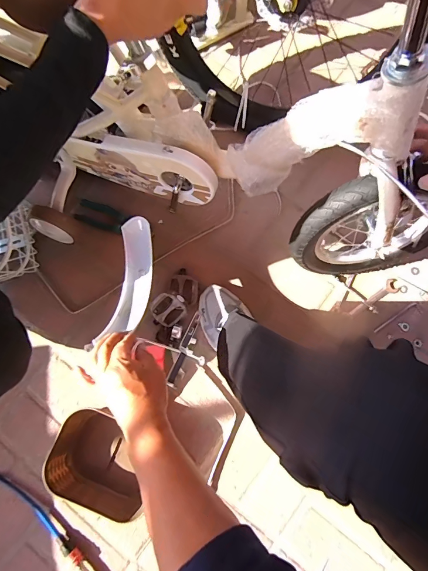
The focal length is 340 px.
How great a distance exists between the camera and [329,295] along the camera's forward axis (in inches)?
29.60

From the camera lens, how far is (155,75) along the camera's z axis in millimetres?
481

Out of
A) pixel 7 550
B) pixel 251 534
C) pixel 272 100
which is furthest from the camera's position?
pixel 272 100

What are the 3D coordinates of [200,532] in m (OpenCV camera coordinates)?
(-0.013, 0.237, 0.323)

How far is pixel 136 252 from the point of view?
0.618 m

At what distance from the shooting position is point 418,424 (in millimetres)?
305

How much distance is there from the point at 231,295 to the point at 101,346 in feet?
1.068

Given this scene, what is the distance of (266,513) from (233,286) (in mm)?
476

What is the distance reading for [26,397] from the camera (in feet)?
2.324

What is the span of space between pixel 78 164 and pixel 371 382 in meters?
0.636

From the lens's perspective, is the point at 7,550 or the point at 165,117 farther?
the point at 7,550

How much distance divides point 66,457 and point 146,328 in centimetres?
29.4

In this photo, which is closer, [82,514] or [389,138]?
[389,138]

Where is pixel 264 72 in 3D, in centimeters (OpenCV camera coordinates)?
(13.0, -55.1, 87.4)

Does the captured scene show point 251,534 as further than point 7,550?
No

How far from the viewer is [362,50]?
2.769 ft

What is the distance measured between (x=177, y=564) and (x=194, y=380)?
42.2 cm

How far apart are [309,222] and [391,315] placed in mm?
341

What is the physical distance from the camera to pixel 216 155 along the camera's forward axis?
57.4 cm

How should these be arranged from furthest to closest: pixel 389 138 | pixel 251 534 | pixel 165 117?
pixel 165 117
pixel 389 138
pixel 251 534

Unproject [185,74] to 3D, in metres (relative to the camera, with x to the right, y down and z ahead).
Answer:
(-0.062, -0.459, 0.733)

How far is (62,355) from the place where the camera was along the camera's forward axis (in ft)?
2.370

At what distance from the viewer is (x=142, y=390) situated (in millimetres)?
417
